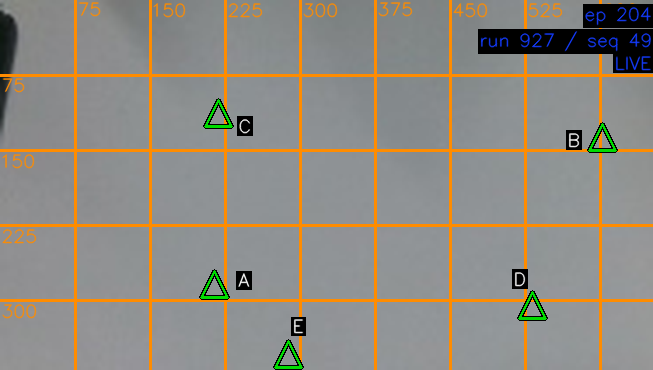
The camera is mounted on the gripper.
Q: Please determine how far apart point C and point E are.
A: Best guess: 6.5 centimetres.
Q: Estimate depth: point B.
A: Roughly 15.7 centimetres.
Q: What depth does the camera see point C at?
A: Point C sits about 14.8 centimetres away.
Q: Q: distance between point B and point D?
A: Close to 4.7 centimetres.
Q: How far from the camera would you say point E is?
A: Approximately 18.2 centimetres.
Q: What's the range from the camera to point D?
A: About 18.1 centimetres.
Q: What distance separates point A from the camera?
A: Point A sits about 17.0 centimetres away.
